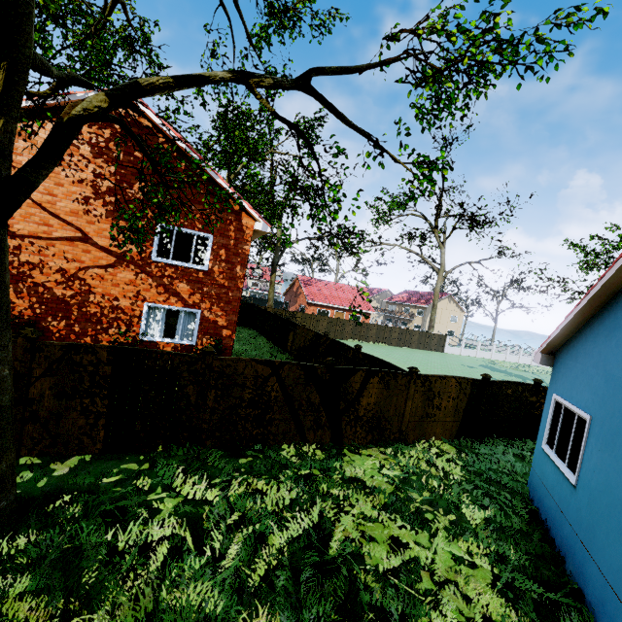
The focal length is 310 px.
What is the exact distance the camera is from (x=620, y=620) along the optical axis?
4285 mm

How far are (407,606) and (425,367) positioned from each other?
2333 centimetres

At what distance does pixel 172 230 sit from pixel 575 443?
13355 mm

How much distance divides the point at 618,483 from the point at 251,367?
23.4 feet

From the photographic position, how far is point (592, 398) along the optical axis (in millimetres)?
6074

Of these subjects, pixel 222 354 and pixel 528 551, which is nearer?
pixel 528 551

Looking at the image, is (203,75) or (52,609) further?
(203,75)

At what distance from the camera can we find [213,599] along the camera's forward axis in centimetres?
398

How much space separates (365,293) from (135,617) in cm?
657

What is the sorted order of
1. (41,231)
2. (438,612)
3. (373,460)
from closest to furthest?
(438,612) < (373,460) < (41,231)

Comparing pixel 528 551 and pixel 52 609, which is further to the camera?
pixel 528 551

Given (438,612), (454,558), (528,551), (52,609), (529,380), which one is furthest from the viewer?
(529,380)

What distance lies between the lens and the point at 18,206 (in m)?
4.20

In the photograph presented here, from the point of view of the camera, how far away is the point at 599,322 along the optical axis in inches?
251

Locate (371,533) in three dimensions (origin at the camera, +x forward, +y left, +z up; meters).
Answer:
(6.00, -1.17, -4.28)

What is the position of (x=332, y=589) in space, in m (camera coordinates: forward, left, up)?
(4.46, -0.31, -4.00)

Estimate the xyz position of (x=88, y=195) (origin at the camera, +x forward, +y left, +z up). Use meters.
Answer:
(10.61, 7.58, 3.93)

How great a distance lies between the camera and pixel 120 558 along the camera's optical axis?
466 cm

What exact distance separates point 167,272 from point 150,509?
8388 mm

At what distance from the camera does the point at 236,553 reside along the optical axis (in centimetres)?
498

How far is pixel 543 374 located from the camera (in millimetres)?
39312

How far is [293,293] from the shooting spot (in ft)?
152

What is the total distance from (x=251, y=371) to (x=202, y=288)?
5.78 m
